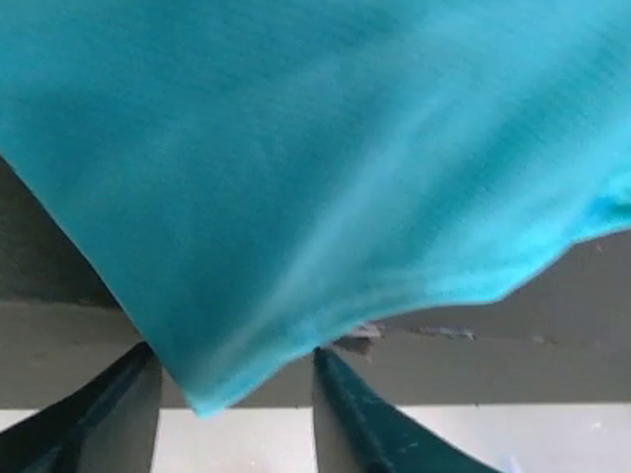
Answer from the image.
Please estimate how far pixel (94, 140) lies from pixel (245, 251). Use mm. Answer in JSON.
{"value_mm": 36}
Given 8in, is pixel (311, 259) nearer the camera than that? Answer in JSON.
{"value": true}
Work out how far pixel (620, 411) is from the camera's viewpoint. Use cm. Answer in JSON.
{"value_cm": 34.5}
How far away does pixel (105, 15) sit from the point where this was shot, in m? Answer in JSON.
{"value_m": 0.085}
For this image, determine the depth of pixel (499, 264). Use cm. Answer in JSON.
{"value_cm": 14.4}
